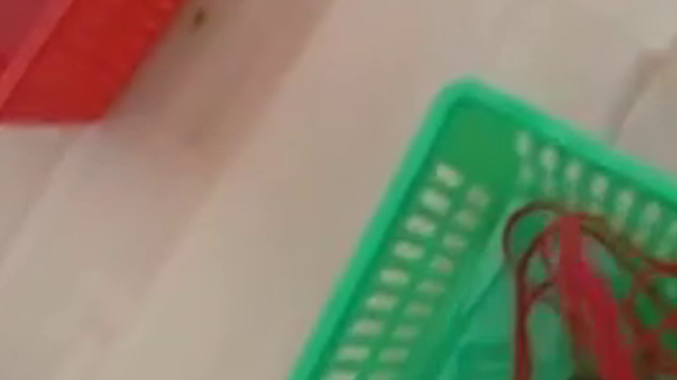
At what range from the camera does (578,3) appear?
235 mm

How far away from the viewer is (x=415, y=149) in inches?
7.17

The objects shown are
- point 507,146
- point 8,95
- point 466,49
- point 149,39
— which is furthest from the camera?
point 149,39

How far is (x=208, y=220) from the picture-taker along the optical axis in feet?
0.847

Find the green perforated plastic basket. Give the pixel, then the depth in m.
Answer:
(443, 337), 0.230 m

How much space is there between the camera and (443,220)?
0.205 metres

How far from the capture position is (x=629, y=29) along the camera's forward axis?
0.229 m

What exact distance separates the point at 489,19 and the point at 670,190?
9.3 centimetres

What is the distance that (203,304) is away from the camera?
25.5 centimetres

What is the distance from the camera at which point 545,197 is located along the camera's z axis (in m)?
0.221

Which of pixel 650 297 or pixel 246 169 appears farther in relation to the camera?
pixel 246 169

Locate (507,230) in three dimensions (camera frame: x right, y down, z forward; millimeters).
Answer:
(47, 11, 228)

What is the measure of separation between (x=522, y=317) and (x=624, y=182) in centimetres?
6.5

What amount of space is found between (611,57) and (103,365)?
174 mm

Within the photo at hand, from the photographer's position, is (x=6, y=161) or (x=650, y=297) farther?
(x=6, y=161)

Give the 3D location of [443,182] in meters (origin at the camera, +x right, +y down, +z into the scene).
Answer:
(0.025, -0.002, 0.195)

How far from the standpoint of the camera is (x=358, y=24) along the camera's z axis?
25.3 centimetres

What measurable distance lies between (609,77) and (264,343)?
0.125 meters

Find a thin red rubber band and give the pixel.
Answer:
[576, 312]
